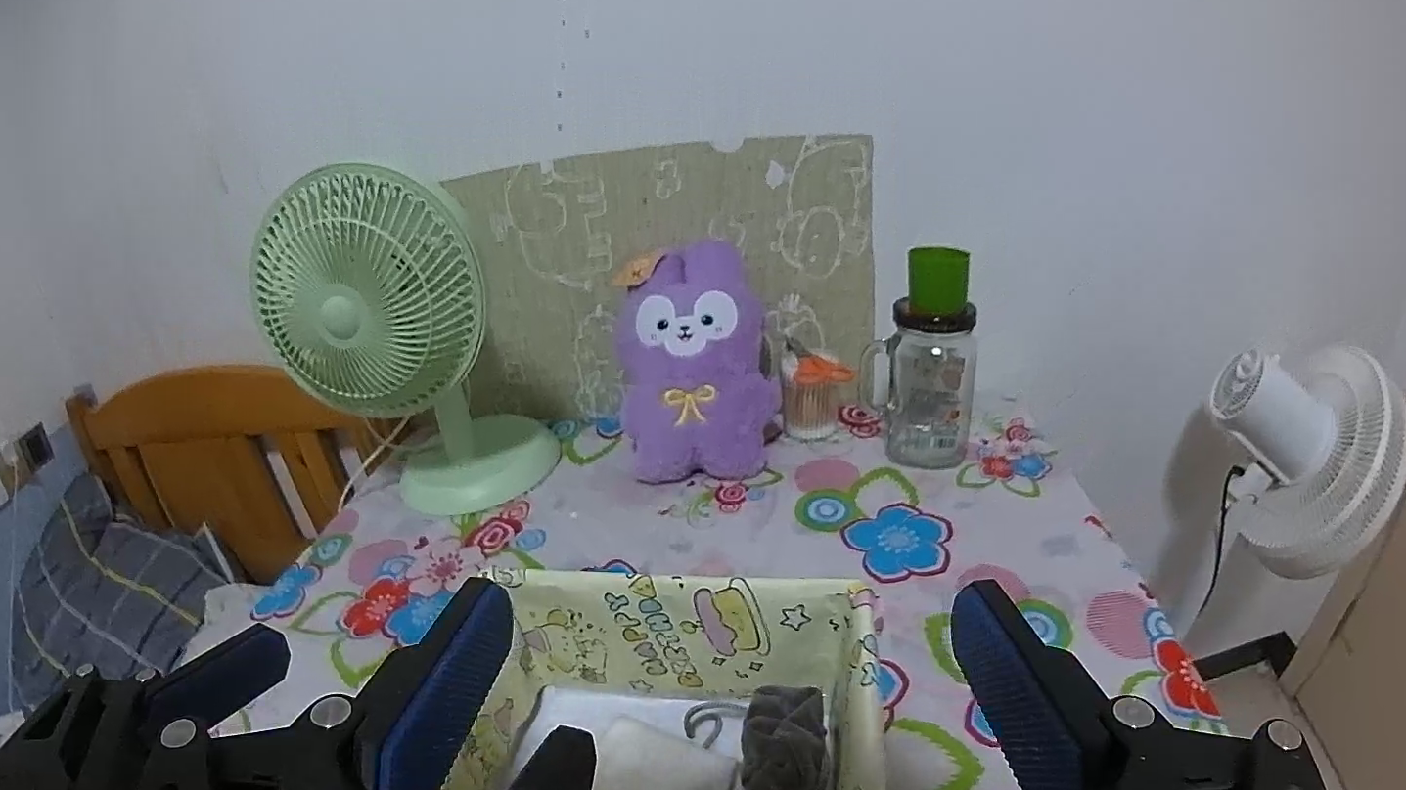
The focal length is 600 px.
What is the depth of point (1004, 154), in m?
0.514
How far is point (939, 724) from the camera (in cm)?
28.4
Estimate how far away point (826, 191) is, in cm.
54.6
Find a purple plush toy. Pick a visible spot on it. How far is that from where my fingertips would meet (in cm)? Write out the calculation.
Where the fingertips would meet: at (735, 587), depth ≈ 12.9 cm
Purple plush toy: at (699, 407), depth ≈ 50.5 cm
Ahead = object depth - fingertip depth = 50.5 - 12.9 = 37.6 cm
Right of the fingertips ≈ -2.7 cm
Down from the fingertips ≈ -4.8 cm
Distance = √(ahead² + right² + down²) = √(37.6² + (-2.7)² + (-4.8)²) = 38.0 cm
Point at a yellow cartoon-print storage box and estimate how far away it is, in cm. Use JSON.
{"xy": [612, 632], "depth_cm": 28.4}
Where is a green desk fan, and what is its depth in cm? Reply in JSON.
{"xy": [368, 287], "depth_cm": 36.7}
